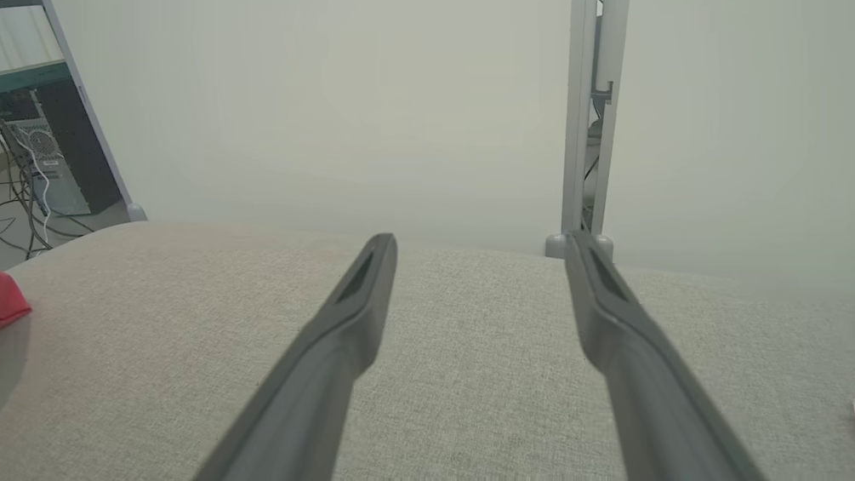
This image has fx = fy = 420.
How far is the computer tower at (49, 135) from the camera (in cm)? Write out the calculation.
True size: about 44.4 cm
Edges: (29, 87), (83, 214)
Size in the image = sqrt((83 - 29)^2 + (214 - 87)^2) = 138 px
Depth = focal length * true size / size in the image = 420 * 44.4 / 138 = 135.1 cm
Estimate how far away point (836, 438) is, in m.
0.241
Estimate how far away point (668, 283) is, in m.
0.406
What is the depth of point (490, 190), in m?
0.730
